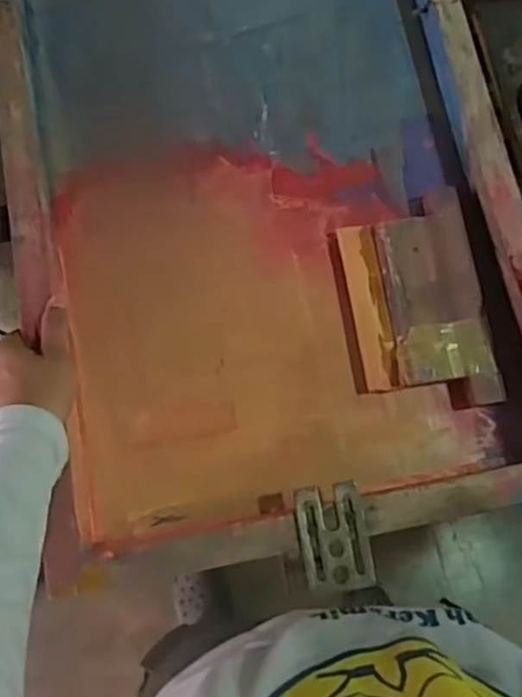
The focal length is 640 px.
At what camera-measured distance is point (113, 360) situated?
57.2 centimetres

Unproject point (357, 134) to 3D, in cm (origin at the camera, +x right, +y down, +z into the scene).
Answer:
(9.4, -21.0, 61.8)

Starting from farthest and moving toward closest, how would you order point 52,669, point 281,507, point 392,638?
1. point 52,669
2. point 281,507
3. point 392,638

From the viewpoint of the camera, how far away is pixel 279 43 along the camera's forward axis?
640 mm

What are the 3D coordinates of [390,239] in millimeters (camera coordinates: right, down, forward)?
(116, -98, 567)

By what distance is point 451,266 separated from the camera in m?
0.561

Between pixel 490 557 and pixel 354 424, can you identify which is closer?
pixel 354 424

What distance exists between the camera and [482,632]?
46.3 centimetres

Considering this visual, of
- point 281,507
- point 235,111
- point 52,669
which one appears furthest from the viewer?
point 52,669

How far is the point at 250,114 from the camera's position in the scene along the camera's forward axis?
62.3cm

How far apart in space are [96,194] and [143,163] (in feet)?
0.175

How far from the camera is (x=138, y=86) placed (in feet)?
2.040

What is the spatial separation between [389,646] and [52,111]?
1.825 ft

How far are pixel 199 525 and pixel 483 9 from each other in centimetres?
71.5

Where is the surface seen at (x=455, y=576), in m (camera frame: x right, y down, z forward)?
(0.438, 0.514, 1.449)

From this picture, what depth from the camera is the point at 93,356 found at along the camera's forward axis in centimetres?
57.2

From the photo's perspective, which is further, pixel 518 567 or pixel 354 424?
pixel 518 567

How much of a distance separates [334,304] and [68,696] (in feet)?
3.941

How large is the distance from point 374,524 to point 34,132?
1.539 feet

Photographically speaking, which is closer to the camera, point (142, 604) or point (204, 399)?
point (204, 399)

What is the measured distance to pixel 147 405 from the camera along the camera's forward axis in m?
0.565

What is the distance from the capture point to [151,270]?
0.582 m
